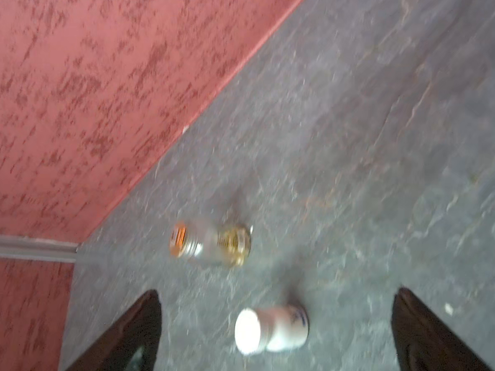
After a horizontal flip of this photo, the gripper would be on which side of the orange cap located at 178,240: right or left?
left
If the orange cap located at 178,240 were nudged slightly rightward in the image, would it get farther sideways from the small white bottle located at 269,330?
no
